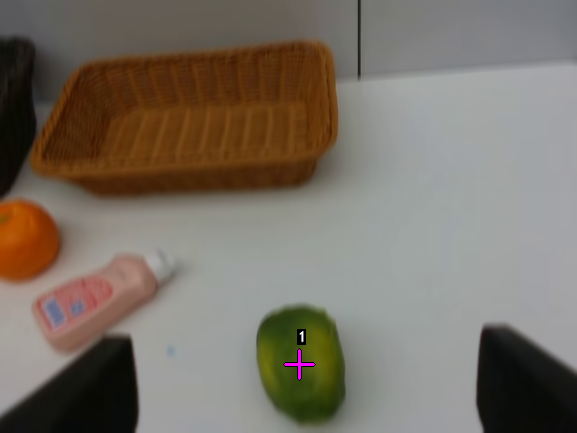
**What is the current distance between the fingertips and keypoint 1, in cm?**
24.5 cm

